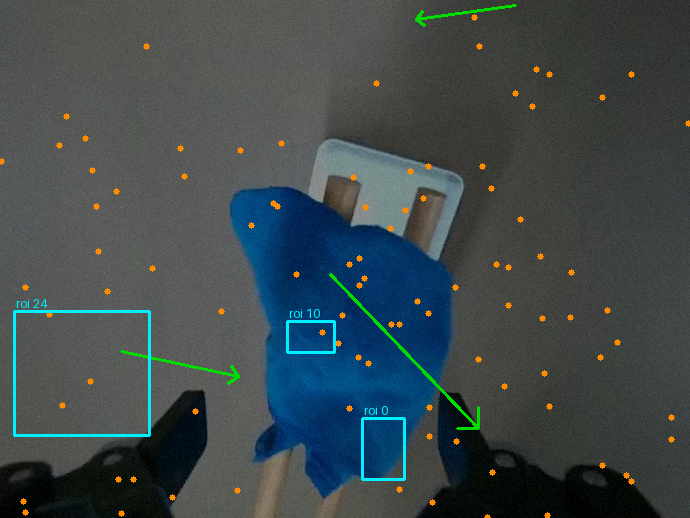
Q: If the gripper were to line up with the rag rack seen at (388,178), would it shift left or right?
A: right
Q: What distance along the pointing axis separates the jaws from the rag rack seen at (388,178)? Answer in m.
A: 0.165
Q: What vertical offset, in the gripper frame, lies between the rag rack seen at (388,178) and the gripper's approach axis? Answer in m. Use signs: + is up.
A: +0.094
